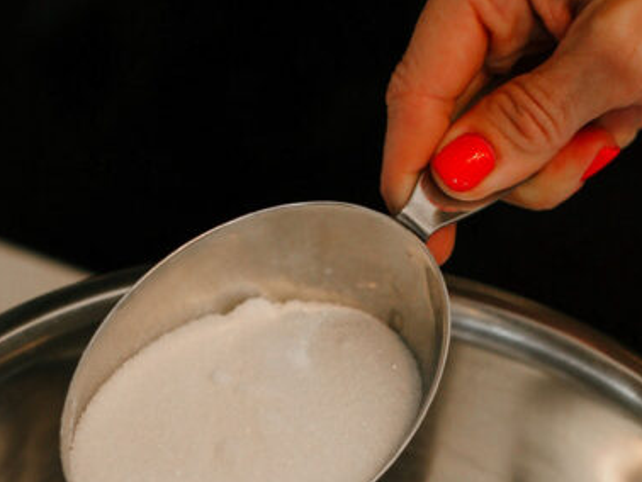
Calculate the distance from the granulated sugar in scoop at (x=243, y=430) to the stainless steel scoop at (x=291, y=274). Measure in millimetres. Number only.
44
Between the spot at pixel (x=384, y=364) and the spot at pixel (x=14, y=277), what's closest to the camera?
spot at pixel (x=384, y=364)
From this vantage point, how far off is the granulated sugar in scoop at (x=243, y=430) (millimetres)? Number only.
578
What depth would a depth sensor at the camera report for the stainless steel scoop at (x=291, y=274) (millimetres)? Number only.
598
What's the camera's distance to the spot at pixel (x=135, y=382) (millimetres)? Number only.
580
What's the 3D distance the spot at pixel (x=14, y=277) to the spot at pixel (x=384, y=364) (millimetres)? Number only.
136
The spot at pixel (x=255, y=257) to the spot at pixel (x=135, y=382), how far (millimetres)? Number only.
43
